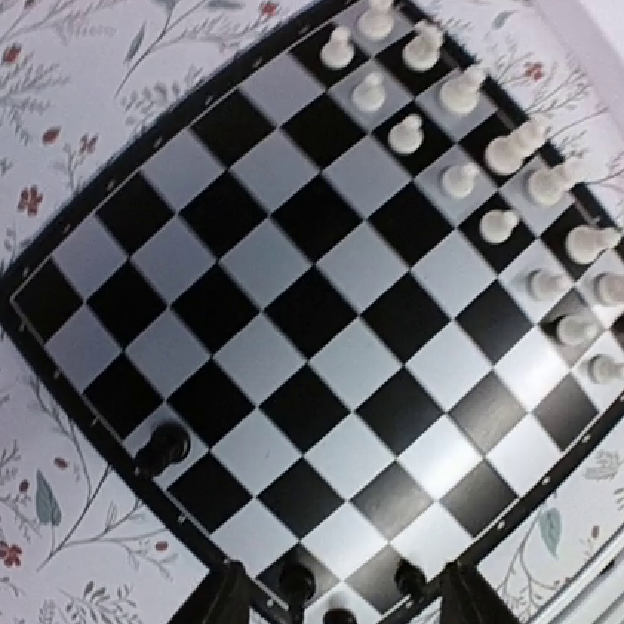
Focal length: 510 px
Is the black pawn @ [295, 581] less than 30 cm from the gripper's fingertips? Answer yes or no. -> Yes.
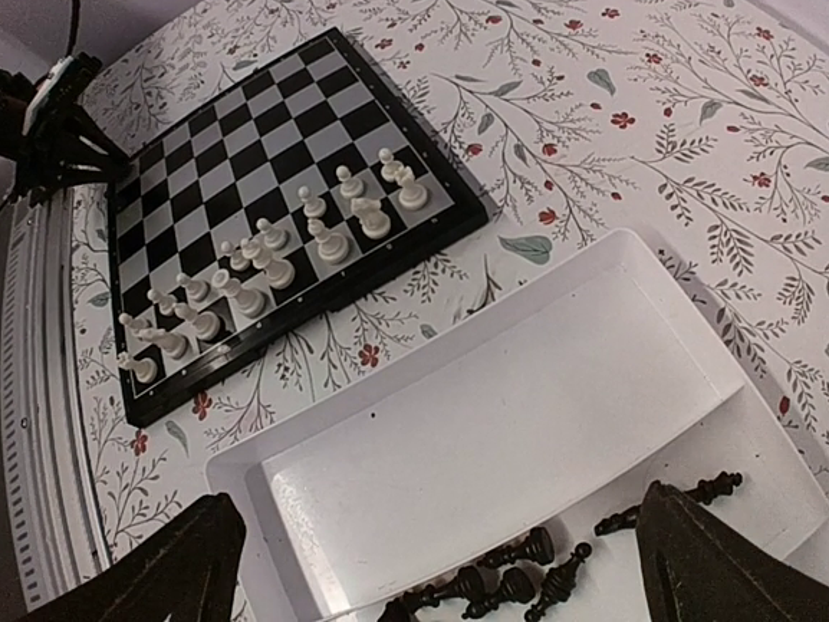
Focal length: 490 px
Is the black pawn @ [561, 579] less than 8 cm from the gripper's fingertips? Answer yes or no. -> No.
